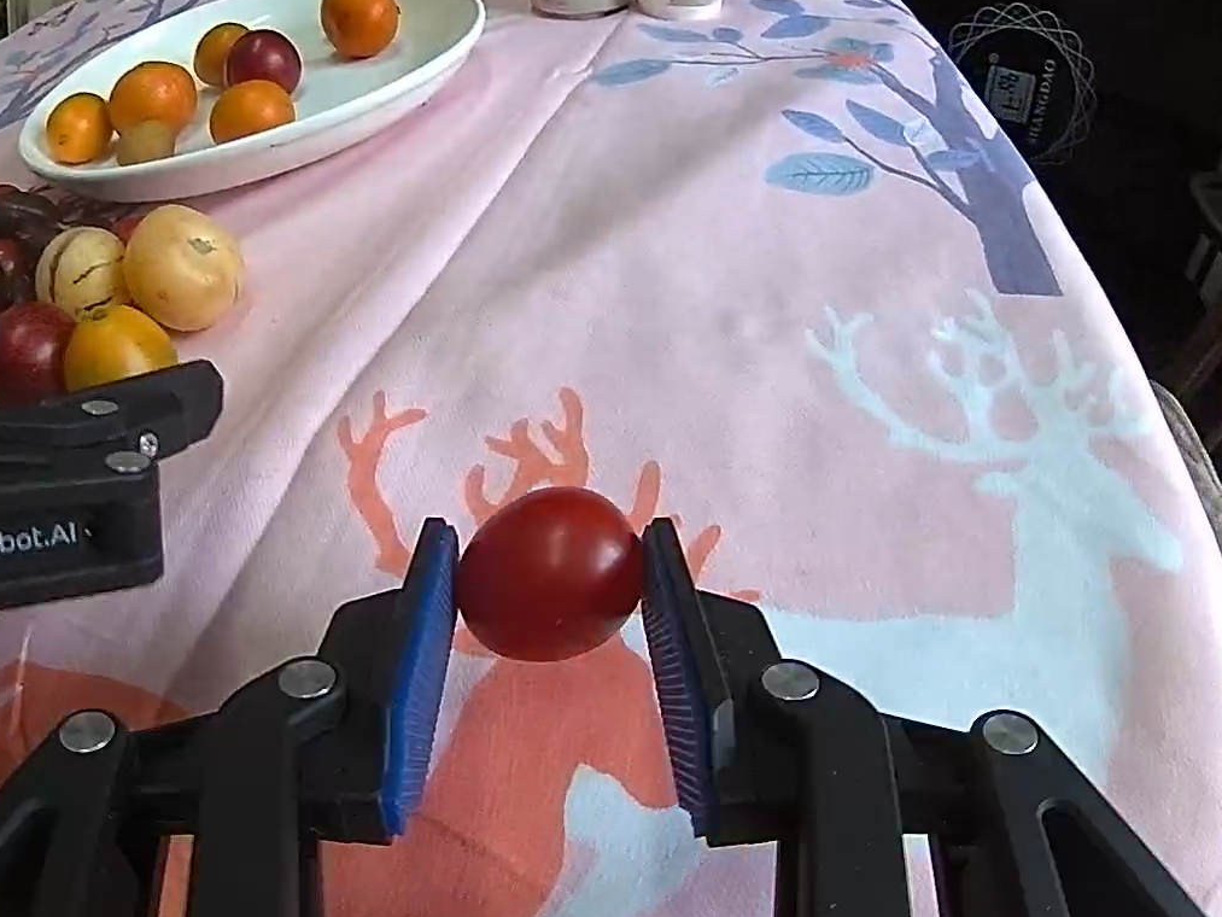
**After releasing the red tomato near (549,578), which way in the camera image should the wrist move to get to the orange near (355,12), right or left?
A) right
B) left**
B) left

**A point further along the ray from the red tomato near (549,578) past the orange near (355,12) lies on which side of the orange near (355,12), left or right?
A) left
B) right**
A) left

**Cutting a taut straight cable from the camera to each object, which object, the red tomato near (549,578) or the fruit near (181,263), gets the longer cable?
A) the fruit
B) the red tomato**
A) the fruit

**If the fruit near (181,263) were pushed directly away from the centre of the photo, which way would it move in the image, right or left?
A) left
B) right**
A) left

